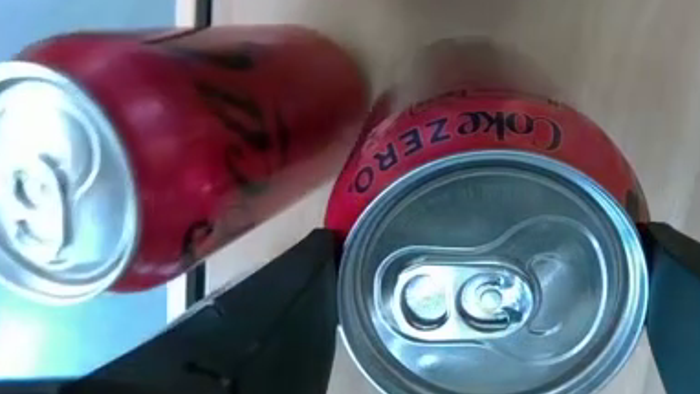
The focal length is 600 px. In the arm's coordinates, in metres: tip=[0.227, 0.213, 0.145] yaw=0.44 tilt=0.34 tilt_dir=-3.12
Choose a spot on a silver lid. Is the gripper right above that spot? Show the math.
Silver lid: pixel (118, 186)
Going straight down, the gripper lands at: (489, 257)
Offset right in the image ~ -0.067 m
Offset up in the image ~ 0.013 m
Image right, in the arm's axes = (cos(yaw), sin(yaw)) = (cos(0.44), sin(0.44)) = (0.905, 0.426)
Image up, in the arm's axes = (-sin(yaw), cos(yaw)) = (-0.426, 0.905)
Move = offset right * image right + offset up * image up = -0.067 * (0.905, 0.426) + 0.013 * (-0.426, 0.905) = (-0.066, -0.017) m
Target = tip + move = (0.227, 0.213) + (-0.066, -0.017) = (0.161, 0.196) m
Distance to move = sqrt((-0.066)**2 + (-0.017)**2) = 0.068 m
Lined up (within 0.02 m)? 0.068 >= 0.02, so no
